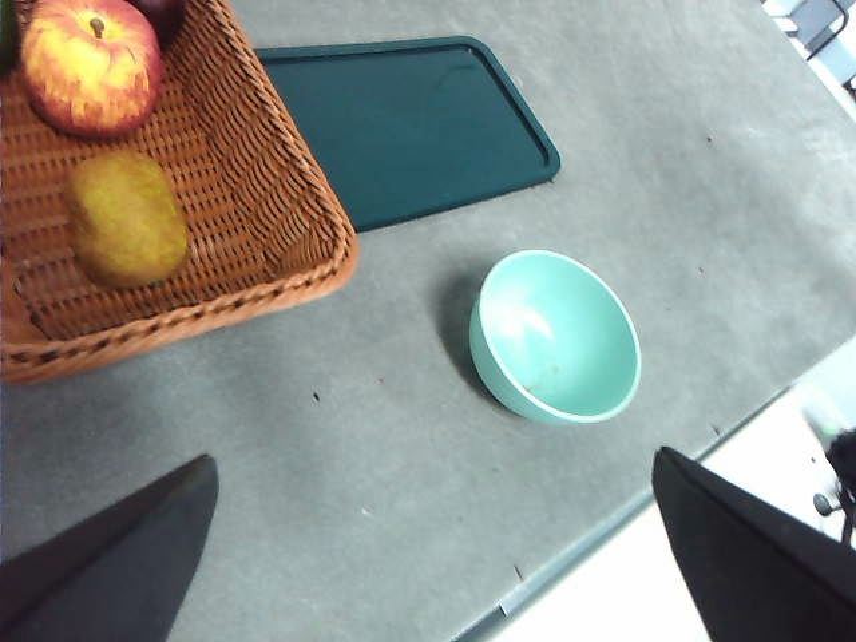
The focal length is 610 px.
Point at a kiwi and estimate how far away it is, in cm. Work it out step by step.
Pixel: (127, 218)
Edges: (109, 153), (142, 285)
Apparent size = √((142 - 109)² + (285 - 153)²) = 136 px
Actual size ≈ 6.8 cm
Distance = focal length · actual size / apparent size = 610 · 6.8 / 136 = 30.5 cm
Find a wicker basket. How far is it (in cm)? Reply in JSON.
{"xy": [254, 201], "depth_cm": 37.8}
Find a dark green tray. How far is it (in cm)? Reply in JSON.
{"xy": [401, 127], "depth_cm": 48.9}
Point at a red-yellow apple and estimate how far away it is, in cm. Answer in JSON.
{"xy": [91, 63], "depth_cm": 31.3}
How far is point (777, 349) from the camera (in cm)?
56.5
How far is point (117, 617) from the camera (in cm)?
9.1
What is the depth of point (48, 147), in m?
0.35
